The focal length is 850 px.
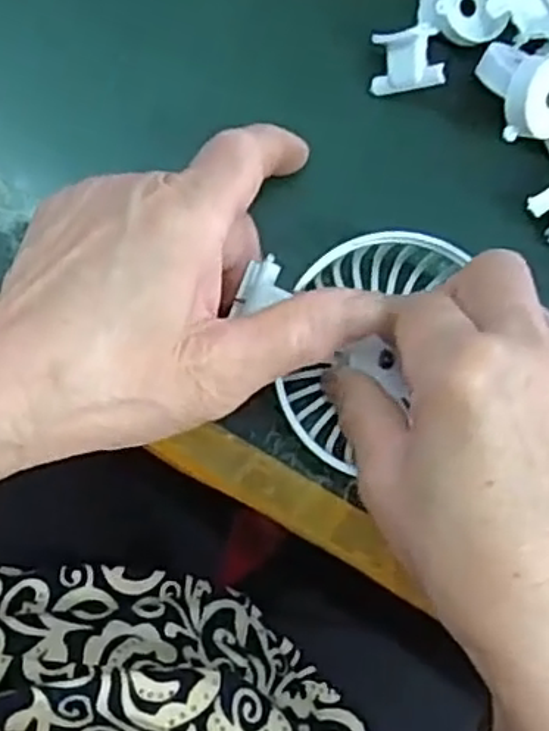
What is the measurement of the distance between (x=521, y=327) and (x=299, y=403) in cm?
10.2

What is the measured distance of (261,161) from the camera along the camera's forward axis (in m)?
0.29

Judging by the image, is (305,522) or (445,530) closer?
(445,530)

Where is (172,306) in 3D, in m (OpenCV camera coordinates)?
(-0.030, -0.017, 0.255)

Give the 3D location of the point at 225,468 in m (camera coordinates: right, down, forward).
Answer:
(-0.019, 0.040, 0.328)

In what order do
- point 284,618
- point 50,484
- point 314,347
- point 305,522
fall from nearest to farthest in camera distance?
point 314,347, point 305,522, point 50,484, point 284,618

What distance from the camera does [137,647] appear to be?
373 millimetres

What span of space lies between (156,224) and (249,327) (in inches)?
1.64

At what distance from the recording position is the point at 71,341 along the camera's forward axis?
0.24m

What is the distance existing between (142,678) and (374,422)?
0.15 metres

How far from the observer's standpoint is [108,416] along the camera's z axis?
0.826 ft

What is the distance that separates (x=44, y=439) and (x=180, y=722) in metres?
0.16

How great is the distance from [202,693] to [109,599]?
7.9cm

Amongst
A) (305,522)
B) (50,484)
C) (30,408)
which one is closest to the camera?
(30,408)

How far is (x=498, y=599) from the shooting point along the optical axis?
23.8 centimetres

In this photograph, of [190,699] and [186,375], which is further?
[190,699]

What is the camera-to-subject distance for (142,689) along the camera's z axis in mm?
334

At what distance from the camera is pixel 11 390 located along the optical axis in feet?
0.80

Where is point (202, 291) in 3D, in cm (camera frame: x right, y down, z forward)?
(-2.2, -2.2, 26.3)

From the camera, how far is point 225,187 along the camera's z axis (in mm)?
266

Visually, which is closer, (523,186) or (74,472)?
(523,186)

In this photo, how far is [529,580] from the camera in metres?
0.24

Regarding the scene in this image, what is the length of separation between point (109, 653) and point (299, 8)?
278 millimetres
